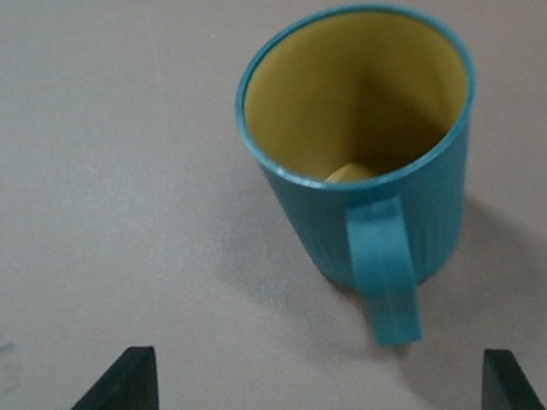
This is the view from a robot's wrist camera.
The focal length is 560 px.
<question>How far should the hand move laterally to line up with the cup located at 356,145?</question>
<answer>It comes to 11 mm to the right.</answer>
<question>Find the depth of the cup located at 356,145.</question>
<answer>I'd say 267 mm.</answer>
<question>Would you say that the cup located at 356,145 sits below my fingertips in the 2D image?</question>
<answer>No.</answer>
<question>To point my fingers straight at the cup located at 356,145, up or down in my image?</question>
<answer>Up, toward the cup located at 356,145.</answer>
